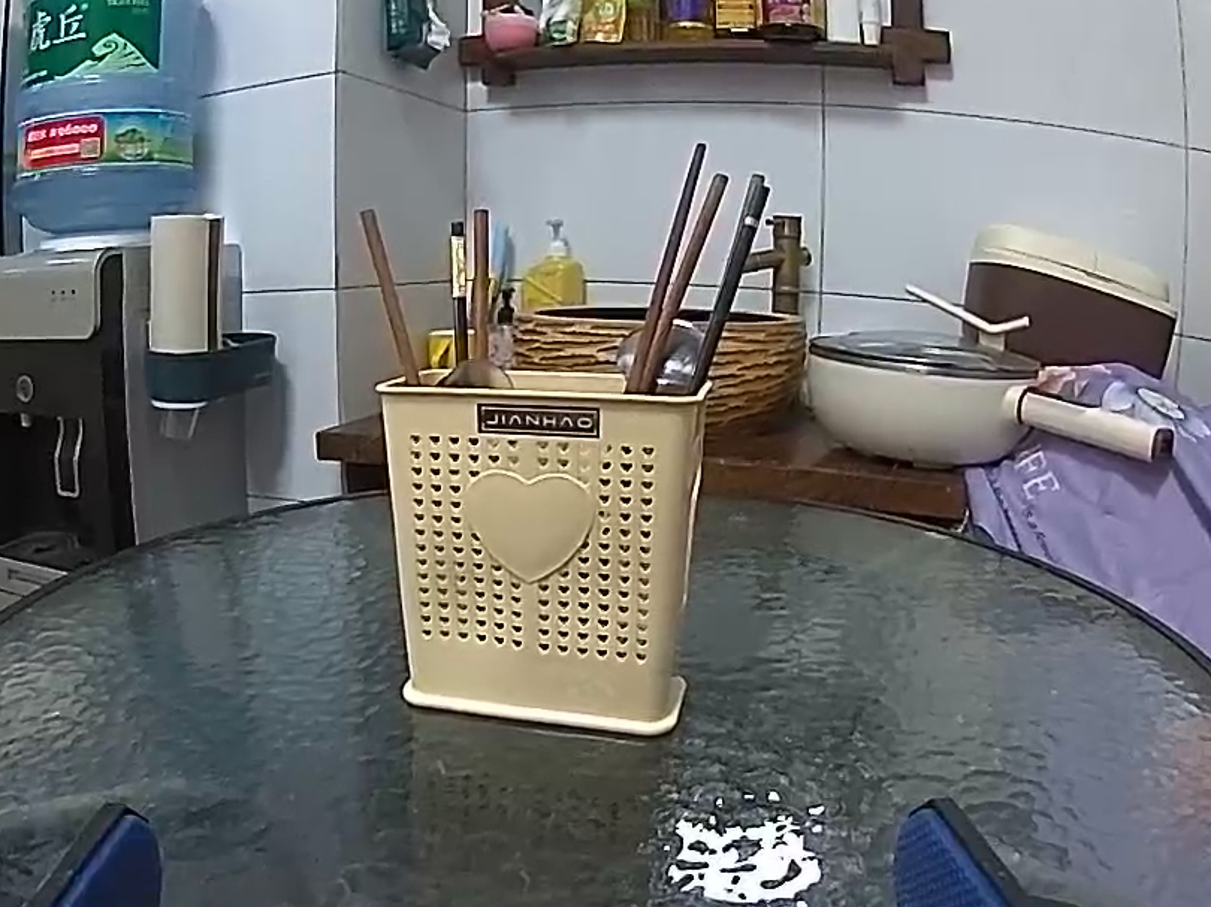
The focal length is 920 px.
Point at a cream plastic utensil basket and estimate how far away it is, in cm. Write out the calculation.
Pixel: (544, 498)
Edge pixels: (395, 534), (687, 558)
Apparent size = √((687 − 395)² + (558 − 534)²) = 293 px
True size ≈ 13.3 cm
Depth = focal length × true size ÷ apparent size = 920 × 13.3 ÷ 293 = 41.8 cm
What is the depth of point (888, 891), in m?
0.305
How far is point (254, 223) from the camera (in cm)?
119.9
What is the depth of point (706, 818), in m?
0.355
